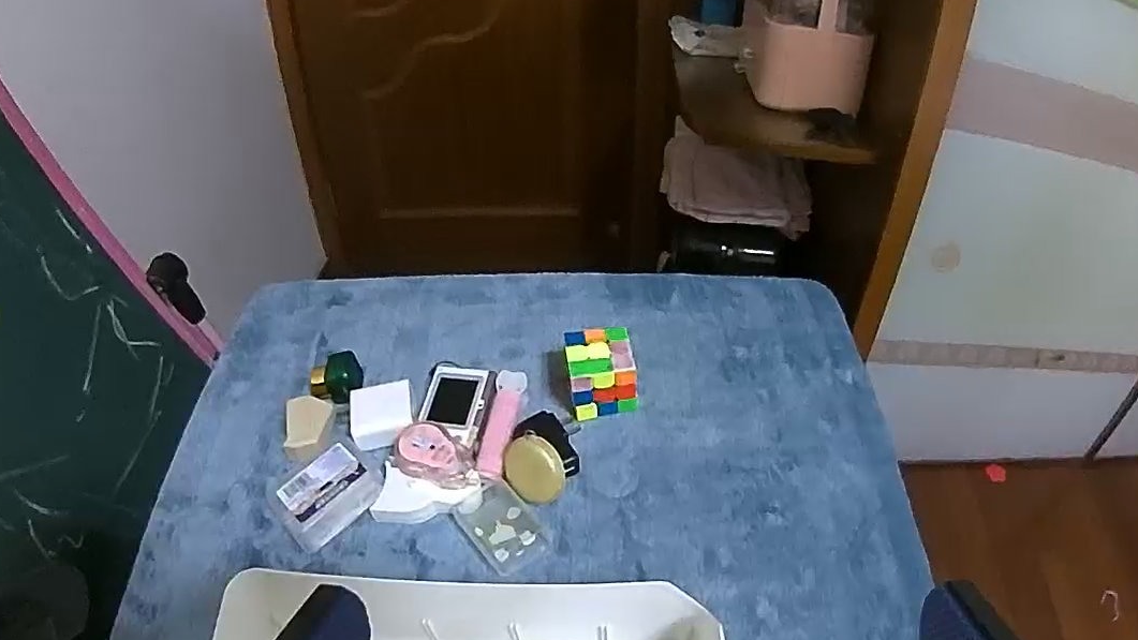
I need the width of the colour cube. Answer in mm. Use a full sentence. To fit around the colour cube, the fingers should spread 54 mm.
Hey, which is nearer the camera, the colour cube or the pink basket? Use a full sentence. Of the colour cube and the pink basket, the shallower in depth is the colour cube.
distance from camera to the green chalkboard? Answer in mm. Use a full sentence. Looking through the camera, the green chalkboard is about 536 mm away.
